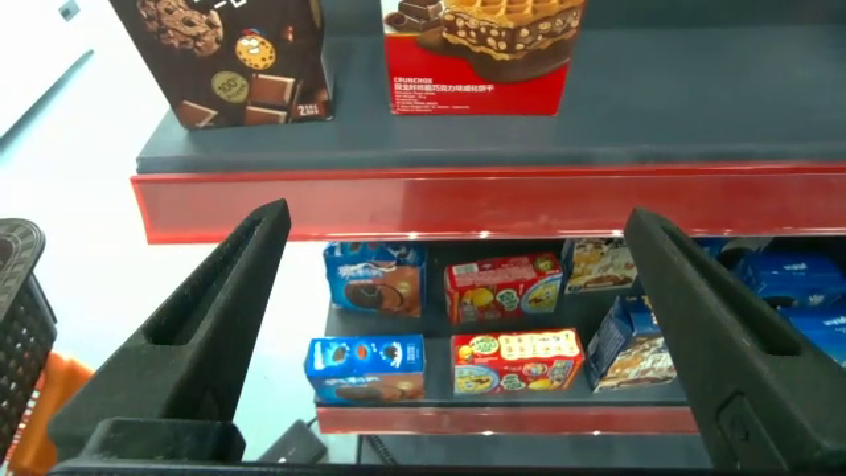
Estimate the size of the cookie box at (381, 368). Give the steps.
True size ≈ 13.4 cm
Opposite edges: (306, 371), (423, 367)
Apparent size = √((423 − 306)² + (371 − 367)²) = 117 px
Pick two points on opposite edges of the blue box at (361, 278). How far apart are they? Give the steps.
True size ≈ 13.2 cm
Opposite edges: (327, 277), (425, 280)
Apparent size = √((425 − 327)² + (280 − 277)²) = 98 px
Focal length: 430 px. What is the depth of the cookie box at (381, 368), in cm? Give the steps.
Distance from the camera = focal length × true size ÷ apparent size = 430 × 13.4 ÷ 117 = 49.2 cm
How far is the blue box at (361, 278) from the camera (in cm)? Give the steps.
Distance from the camera = focal length × true size ÷ apparent size = 430 × 13.2 ÷ 98 = 57.9 cm
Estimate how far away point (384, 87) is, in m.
0.273
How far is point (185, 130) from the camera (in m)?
0.254
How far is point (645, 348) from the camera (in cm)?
46.7
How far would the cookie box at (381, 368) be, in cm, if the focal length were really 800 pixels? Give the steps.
Distance from the camera = focal length × true size ÷ apparent size = 800 × 13.4 ÷ 117 = 91.6 cm
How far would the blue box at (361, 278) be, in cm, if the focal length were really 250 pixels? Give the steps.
Distance from the camera = focal length × true size ÷ apparent size = 250 × 13.2 ÷ 98 = 33.7 cm
